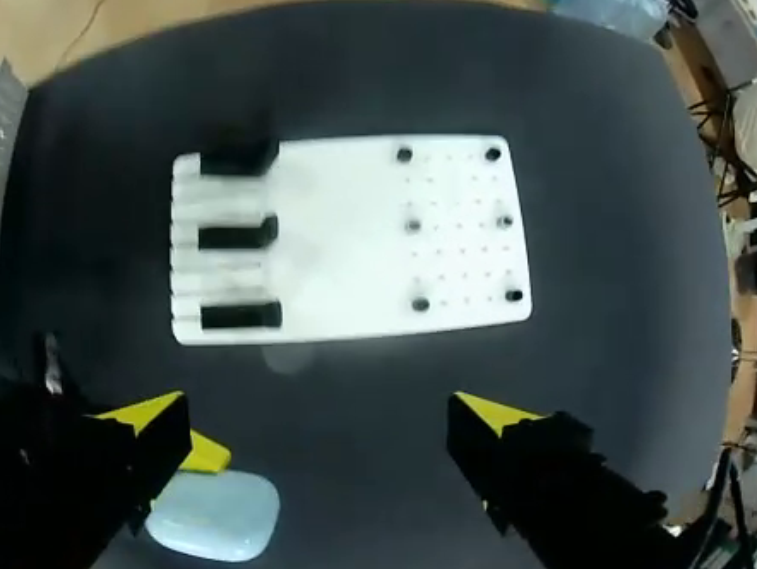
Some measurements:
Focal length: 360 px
I'd like to know the width of the board.
Answer: 16.4 cm
Camera distance of the board?
Answer: 27.9 cm
